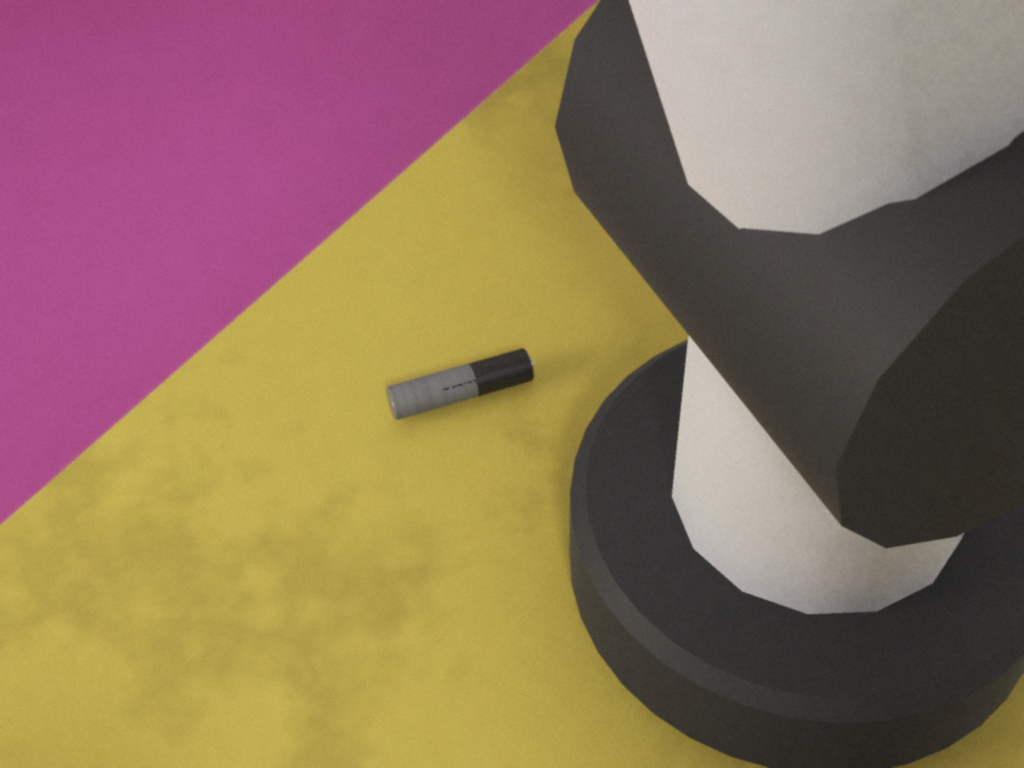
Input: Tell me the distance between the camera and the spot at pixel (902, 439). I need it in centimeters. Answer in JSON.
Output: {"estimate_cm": 25.8}
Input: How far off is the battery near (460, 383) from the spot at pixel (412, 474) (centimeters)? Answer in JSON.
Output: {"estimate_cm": 3.1}
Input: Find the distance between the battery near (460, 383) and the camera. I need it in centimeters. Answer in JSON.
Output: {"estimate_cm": 43.4}
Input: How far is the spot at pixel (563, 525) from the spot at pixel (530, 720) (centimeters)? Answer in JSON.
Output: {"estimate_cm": 6.1}
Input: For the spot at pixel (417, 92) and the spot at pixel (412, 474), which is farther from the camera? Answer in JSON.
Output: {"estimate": "spot at pixel (417, 92)"}
